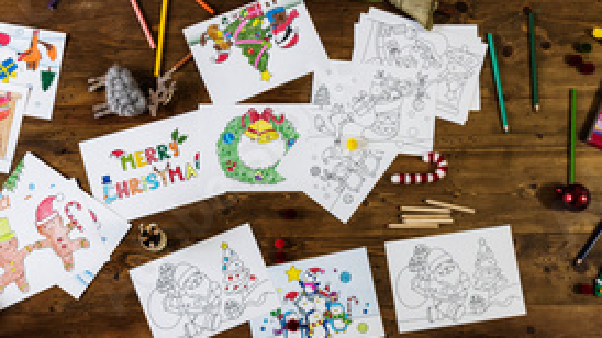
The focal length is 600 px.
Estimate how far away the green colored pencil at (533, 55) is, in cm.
154.9
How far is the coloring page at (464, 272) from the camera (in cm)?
150.0
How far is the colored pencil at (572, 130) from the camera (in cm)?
152.5
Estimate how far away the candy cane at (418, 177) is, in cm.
150.3
